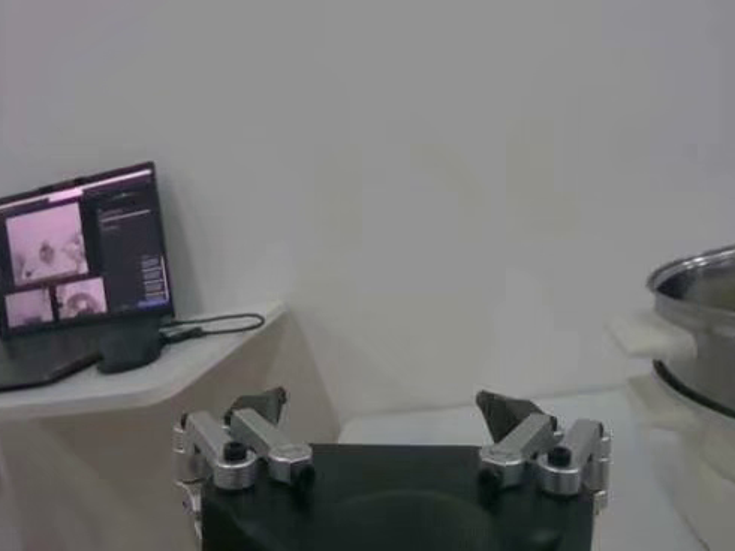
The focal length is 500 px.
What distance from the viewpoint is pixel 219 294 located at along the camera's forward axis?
2.667 ft

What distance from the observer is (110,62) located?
0.813m

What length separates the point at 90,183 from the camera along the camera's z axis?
0.817 meters

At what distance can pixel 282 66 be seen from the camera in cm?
75.1

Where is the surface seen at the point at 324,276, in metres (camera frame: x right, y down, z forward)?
(-0.068, 0.001, 0.772)

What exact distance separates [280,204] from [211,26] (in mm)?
297

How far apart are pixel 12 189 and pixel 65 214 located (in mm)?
149

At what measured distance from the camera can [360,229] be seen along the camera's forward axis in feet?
2.466

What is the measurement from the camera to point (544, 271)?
2.304 feet

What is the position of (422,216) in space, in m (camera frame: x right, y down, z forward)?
(0.081, -0.087, 0.730)

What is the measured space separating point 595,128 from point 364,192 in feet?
1.080

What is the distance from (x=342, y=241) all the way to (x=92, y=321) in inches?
17.23

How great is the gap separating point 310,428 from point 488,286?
367 mm

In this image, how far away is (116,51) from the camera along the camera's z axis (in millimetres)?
809

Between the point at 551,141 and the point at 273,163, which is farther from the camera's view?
the point at 273,163

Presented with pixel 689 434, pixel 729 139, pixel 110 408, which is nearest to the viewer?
pixel 689 434

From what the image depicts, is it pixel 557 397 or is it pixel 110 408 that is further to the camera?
pixel 557 397

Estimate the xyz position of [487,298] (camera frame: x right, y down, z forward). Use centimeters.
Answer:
(17.5, 3.4, 72.2)

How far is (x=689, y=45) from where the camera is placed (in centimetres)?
63.6

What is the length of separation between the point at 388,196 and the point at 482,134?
0.160 metres

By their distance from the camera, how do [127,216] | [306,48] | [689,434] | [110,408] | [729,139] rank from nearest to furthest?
1. [689,434]
2. [110,408]
3. [729,139]
4. [306,48]
5. [127,216]

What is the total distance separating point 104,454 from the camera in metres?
0.897

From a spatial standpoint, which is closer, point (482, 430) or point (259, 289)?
point (482, 430)
